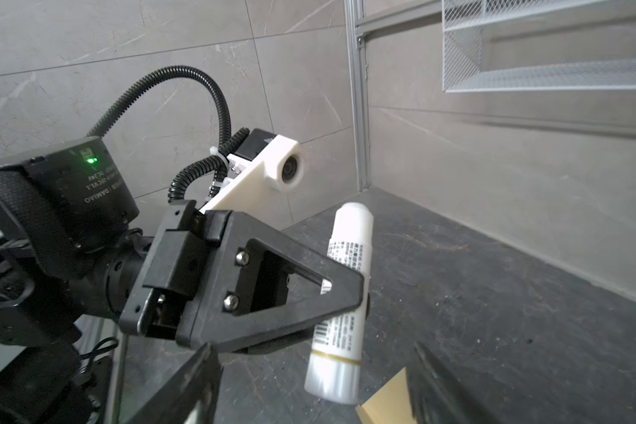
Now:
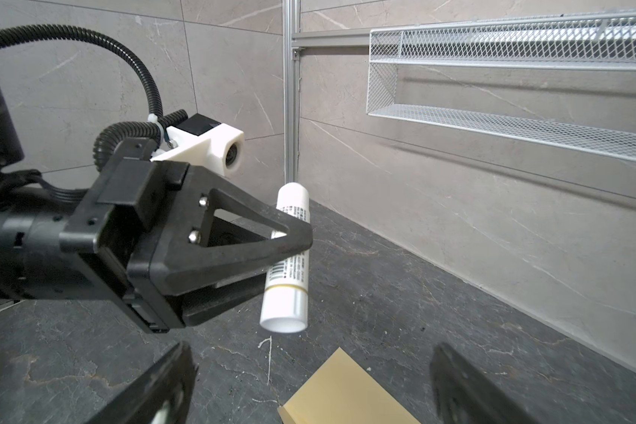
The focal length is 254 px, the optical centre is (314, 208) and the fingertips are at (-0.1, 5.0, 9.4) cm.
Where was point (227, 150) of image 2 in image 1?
[281, 168]
